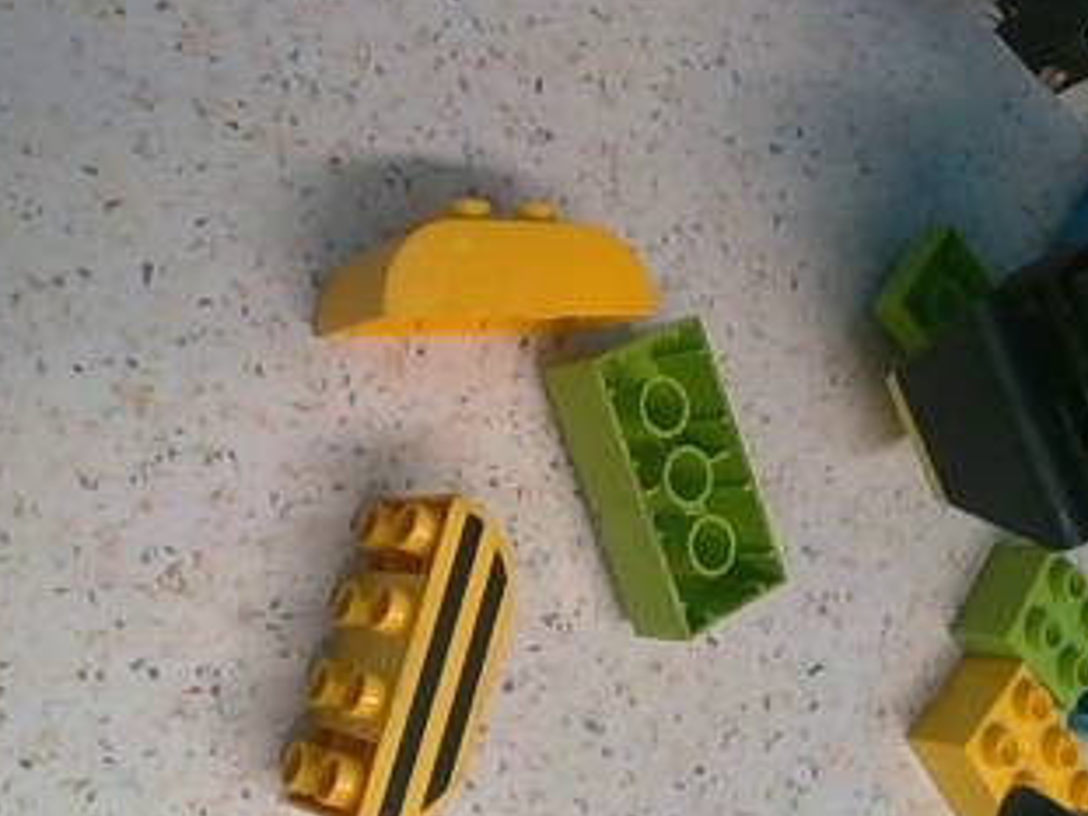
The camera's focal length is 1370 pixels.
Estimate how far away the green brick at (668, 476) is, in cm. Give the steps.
Real span ≈ 3.8 cm
Endpoints: (586, 504), (746, 451)
Span in pixels = √((746 − 586)² + (504 − 451)²) = 169 px
Depth = focal length × real span ÷ span in pixels = 1370 × 3.8 ÷ 169 = 30.8 cm
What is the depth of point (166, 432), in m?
0.26
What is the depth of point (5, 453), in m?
0.25
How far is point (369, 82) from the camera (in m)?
0.29
